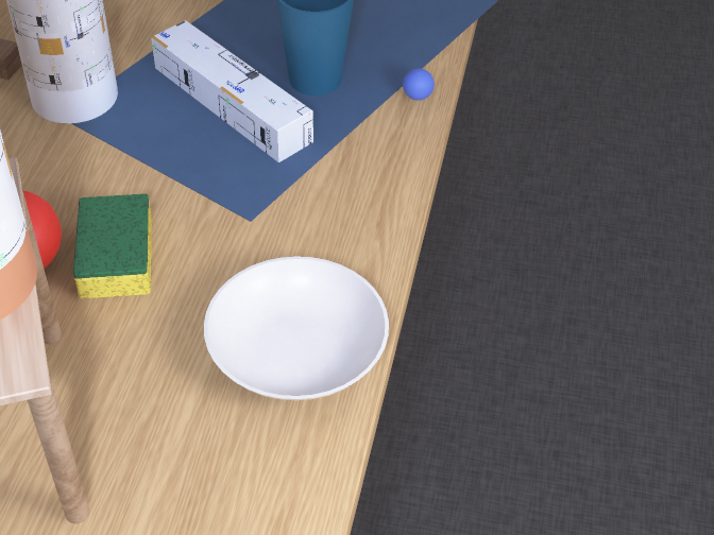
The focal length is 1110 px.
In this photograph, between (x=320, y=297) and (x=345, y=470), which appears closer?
(x=345, y=470)

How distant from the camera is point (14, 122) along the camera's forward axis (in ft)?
3.62

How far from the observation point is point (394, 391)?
1865 millimetres

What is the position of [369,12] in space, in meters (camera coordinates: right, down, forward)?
(0.014, -0.284, 1.242)

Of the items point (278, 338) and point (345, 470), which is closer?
point (345, 470)

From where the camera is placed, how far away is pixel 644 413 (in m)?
1.85

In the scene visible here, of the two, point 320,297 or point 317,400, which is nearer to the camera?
point 317,400

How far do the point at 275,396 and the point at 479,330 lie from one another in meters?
1.15

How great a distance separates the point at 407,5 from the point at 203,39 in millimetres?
251

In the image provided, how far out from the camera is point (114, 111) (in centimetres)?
111.6

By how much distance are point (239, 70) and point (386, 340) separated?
0.36 m

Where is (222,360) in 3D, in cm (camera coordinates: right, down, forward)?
(-10.6, 7.4, 87.9)

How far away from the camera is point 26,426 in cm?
85.8

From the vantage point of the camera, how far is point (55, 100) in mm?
1081

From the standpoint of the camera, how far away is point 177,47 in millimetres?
1123

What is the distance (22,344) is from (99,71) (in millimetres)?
462

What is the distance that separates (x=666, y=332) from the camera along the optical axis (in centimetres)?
196.6

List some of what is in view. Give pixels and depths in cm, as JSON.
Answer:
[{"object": "bowl", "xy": [295, 328], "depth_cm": 92.7}, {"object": "sponge", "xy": [113, 246], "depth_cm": 94.6}, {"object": "ball", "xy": [418, 84], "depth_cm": 111.6}, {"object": "box", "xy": [234, 90], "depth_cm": 107.8}]
